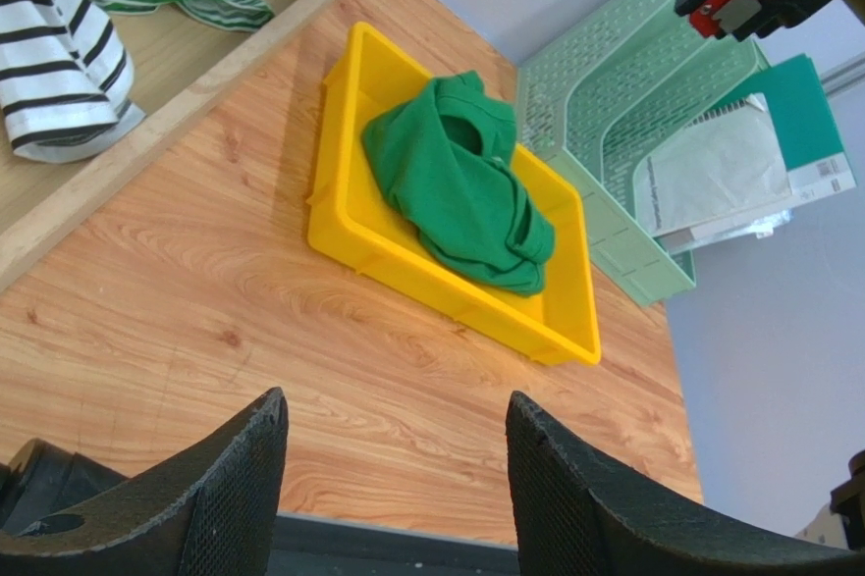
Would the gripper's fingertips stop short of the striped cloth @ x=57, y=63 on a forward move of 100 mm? yes
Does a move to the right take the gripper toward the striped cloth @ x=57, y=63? no
